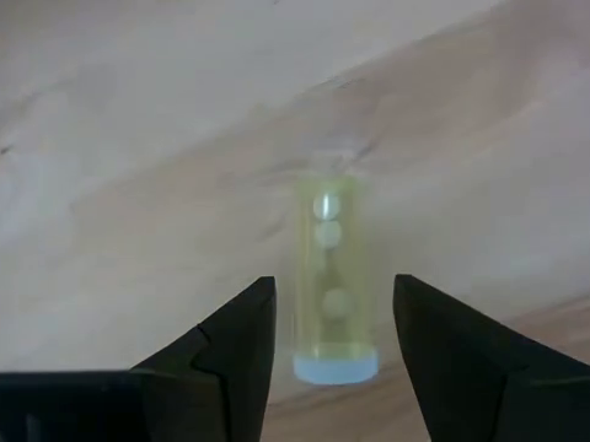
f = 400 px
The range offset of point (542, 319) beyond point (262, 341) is 2.0 inches.
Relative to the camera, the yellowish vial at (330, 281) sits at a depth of 5.5 inches.
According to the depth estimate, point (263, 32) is 5.7 inches from the camera.
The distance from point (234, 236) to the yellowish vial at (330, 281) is 1.5 inches.
